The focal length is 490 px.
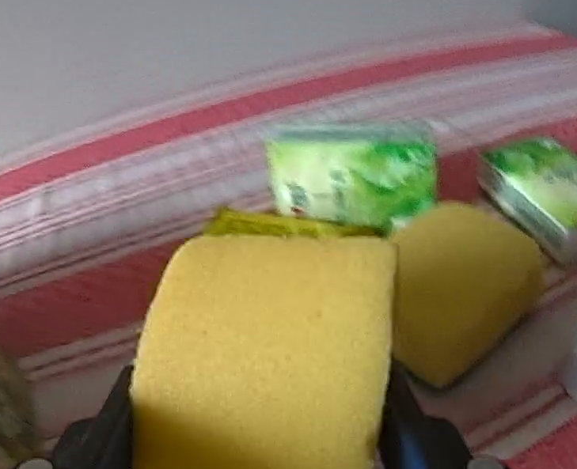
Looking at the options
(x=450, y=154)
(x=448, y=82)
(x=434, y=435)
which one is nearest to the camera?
(x=434, y=435)

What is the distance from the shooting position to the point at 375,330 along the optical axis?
4.05 inches

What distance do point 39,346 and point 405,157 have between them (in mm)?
183

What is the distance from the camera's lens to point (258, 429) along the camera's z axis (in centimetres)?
9.4

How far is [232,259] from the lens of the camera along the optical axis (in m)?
0.12

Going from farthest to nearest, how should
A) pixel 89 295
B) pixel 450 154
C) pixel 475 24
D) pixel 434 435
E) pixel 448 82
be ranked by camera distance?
pixel 475 24 → pixel 448 82 → pixel 450 154 → pixel 89 295 → pixel 434 435

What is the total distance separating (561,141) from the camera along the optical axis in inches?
11.20

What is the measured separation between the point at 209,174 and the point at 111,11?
0.588 feet

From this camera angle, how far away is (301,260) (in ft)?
0.38

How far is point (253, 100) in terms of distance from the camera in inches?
15.14

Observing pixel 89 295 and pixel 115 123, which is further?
pixel 115 123

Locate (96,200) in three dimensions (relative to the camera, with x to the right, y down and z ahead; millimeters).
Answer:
(-121, -22, 293)

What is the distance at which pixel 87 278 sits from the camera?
9.26 inches

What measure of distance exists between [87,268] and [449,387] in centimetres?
18.6

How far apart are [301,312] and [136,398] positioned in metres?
0.04

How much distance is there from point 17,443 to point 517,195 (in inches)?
9.18

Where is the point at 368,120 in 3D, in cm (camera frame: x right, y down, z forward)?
(5.6, -8.0, 33.3)

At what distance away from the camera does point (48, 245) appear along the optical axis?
0.26 meters

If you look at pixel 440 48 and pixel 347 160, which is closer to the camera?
pixel 347 160

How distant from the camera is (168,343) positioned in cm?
10.4

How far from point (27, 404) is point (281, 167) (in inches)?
5.66

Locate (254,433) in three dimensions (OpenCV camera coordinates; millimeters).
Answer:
(-7, 40, 93)

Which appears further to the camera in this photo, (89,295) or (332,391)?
(89,295)
